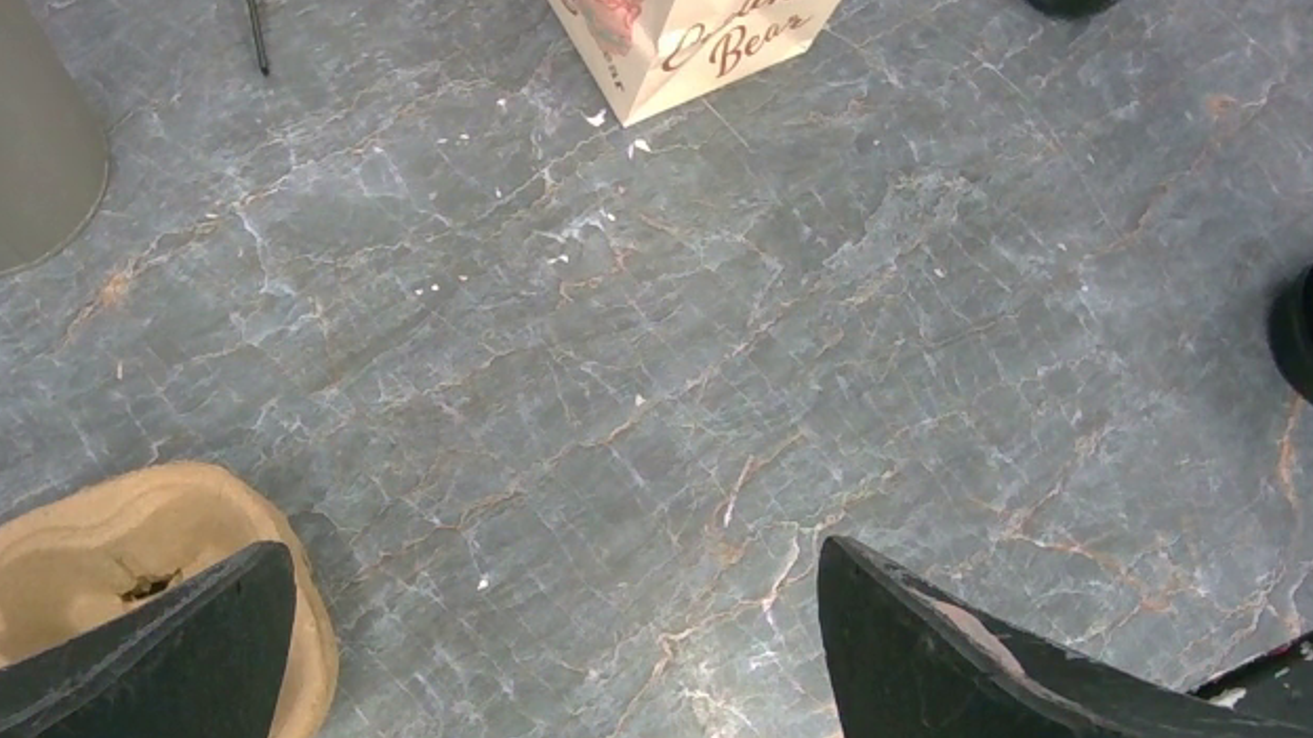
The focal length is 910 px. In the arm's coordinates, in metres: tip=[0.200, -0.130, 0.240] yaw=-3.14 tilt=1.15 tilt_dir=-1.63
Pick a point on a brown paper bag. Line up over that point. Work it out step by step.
Brown paper bag: pixel (699, 3)
Going straight down, the gripper lands at: (477, 639)
Error right in the image ≈ 0.081 m
Error up in the image ≈ 0.250 m
Image right, in the arm's axes = (cos(yaw), sin(yaw)) = (cos(-3.14), sin(-3.14)) = (-1.000, -0.002)
Image up, in the arm's axes = (-sin(yaw), cos(yaw)) = (0.002, -1.000)
Move = error right · image right + error up · image up = 0.081 · (-1.000, -0.002) + 0.250 · (0.002, -1.000) = (-0.081, -0.250) m
Target = tip + move = (0.200, -0.130) + (-0.081, -0.250) = (0.119, -0.380) m
Length of the move = √((-0.081)² + (-0.250)²) = 0.263 m
Lined up already (within 0.02 m)? 0.263 ≥ 0.02, so no
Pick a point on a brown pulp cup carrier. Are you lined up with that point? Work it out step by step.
Brown pulp cup carrier: pixel (38, 596)
Going straight down, the gripper lands at: (477, 639)
Error right in the image ≈ -0.147 m
Error up in the image ≈ 0.010 m
Image right, in the arm's axes = (cos(yaw), sin(yaw)) = (cos(-3.14), sin(-3.14)) = (-1.000, -0.002)
Image up, in the arm's axes = (-sin(yaw), cos(yaw)) = (0.002, -1.000)
Move = error right · image right + error up · image up = -0.147 · (-1.000, -0.002) + 0.010 · (0.002, -1.000) = (0.147, -0.010) m
Target = tip + move = (0.200, -0.130) + (0.147, -0.010) = (0.347, -0.140) m
Length of the move = √(0.147² + (-0.010)²) = 0.147 m
Lined up (within 0.02 m)? 0.147 ≥ 0.02, so no
